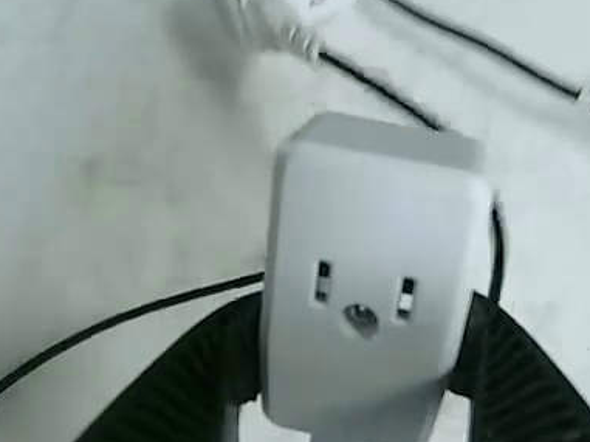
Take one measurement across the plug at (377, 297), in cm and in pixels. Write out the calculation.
Actual span ≈ 3.4 cm
Endpoints: (266, 282), (468, 310)
Span in the image = √((468 − 266)² + (310 − 282)²) = 204 px
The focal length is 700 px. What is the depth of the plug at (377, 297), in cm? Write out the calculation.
Depth = focal length × actual span ÷ span in the image = 700 × 3.4 ÷ 204 = 11.7 cm
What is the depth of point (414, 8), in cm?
27.5
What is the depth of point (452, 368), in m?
0.120
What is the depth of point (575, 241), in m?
0.258
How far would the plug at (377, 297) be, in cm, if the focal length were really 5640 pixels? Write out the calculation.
Depth = focal length × actual span ÷ span in the image = 5640 × 3.4 ÷ 204 = 94.0 cm
